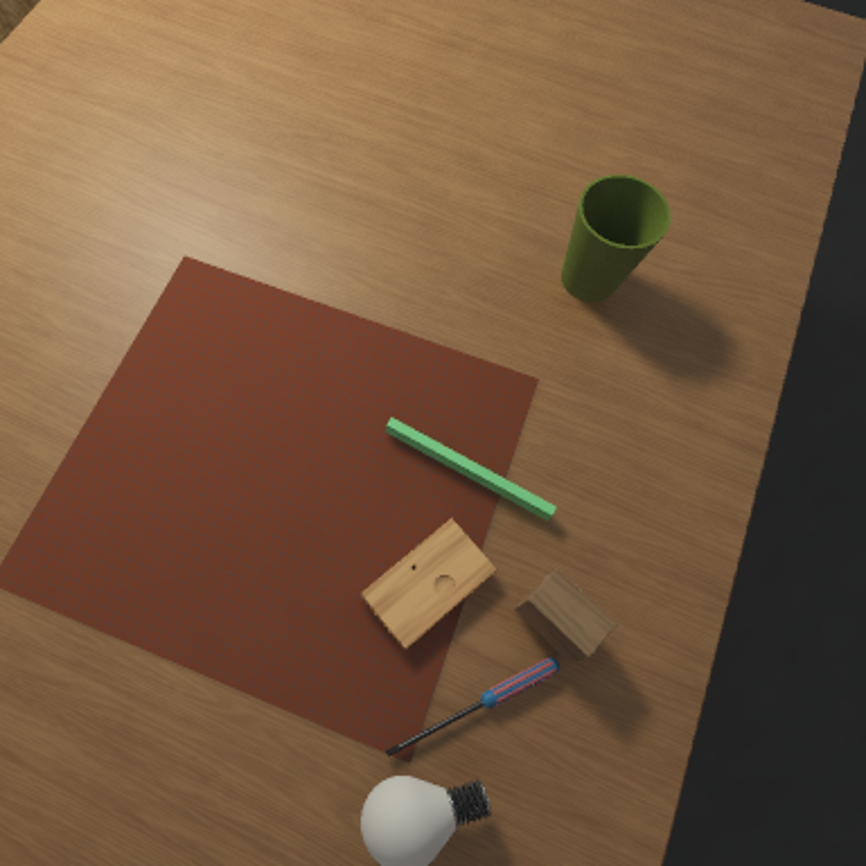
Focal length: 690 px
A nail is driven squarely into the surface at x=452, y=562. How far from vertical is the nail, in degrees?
1 degree
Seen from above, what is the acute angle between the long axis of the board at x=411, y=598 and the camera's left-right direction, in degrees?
41 degrees
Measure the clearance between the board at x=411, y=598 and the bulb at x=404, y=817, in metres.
0.09 m
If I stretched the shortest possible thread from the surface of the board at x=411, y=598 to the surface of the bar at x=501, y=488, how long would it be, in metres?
0.04 m
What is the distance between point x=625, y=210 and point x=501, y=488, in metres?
0.28 m
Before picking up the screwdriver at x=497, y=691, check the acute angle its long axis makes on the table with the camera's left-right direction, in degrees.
28 degrees
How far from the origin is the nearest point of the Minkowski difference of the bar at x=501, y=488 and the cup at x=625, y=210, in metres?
0.21 m
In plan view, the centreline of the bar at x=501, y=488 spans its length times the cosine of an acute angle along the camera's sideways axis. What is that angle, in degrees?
29 degrees
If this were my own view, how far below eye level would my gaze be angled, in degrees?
67 degrees
